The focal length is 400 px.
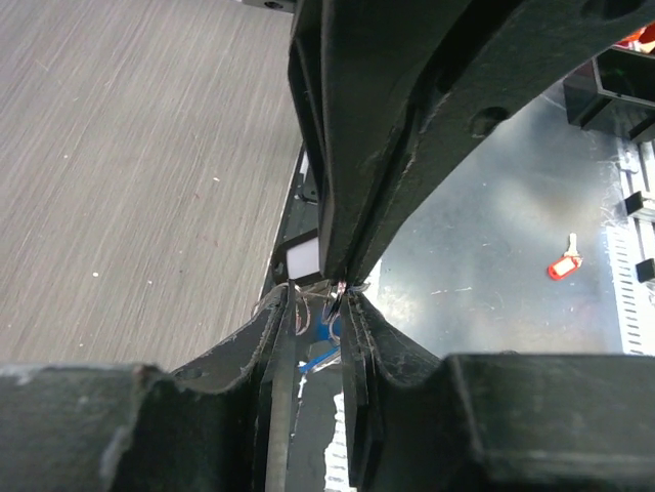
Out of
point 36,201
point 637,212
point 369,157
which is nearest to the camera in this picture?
point 369,157

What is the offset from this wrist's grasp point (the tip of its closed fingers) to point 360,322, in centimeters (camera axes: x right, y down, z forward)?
(1.2, 0.1, -4.4)

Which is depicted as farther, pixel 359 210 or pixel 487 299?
pixel 487 299

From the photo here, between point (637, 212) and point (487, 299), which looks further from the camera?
point (637, 212)

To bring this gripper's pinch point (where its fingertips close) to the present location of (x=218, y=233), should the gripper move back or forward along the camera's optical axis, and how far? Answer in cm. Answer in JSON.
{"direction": "forward", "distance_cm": 35.2}

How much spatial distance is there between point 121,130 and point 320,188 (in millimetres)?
502

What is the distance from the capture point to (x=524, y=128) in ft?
2.138

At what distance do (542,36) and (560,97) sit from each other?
0.766 m

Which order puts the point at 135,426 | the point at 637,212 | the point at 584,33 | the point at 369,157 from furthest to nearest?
the point at 637,212 → the point at 369,157 → the point at 584,33 → the point at 135,426

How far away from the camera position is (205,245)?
1.615 ft

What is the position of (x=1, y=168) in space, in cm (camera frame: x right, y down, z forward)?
(-40.4, -9.8, 49.2)

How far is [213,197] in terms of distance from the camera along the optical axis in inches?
20.45

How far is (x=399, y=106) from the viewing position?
81mm

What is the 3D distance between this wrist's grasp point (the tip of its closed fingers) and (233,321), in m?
0.336

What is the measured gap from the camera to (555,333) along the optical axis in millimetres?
514

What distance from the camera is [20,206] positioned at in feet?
1.562

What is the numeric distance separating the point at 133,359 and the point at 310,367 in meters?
0.191

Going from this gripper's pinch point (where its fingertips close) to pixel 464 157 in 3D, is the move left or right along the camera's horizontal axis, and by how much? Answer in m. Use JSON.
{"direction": "right", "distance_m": 0.036}

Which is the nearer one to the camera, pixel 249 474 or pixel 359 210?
pixel 249 474

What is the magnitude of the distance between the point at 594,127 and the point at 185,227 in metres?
0.666

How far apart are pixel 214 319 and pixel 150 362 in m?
0.079

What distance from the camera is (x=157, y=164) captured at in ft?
1.727

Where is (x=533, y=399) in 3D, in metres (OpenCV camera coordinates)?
(0.017, 0.012, 0.033)

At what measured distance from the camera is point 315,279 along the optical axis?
0.522 feet

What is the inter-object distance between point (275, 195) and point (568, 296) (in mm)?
417

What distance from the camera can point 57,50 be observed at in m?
0.577

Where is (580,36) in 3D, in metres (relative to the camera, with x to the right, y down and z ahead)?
(0.040, -0.033, 0.063)
